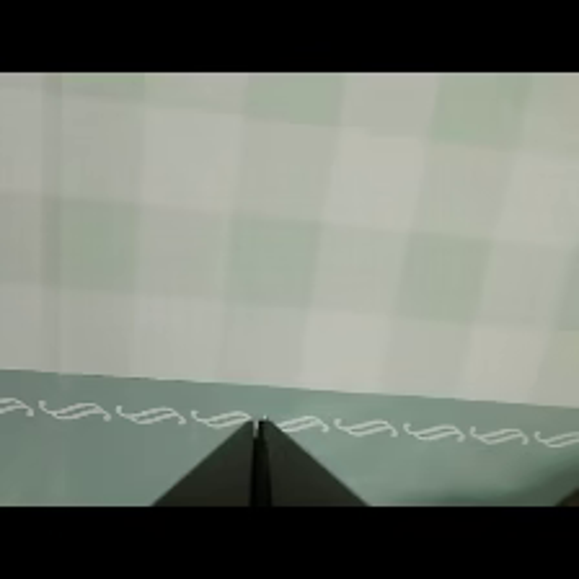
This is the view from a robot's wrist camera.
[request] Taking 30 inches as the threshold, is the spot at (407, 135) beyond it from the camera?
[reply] no
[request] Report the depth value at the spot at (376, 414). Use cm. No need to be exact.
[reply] 31 centimetres
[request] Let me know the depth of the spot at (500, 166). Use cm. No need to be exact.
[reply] 28 centimetres
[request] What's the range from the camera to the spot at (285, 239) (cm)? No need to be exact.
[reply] 27 centimetres
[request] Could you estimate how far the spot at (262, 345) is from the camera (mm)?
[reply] 291 millimetres
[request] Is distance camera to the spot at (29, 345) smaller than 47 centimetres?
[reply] yes
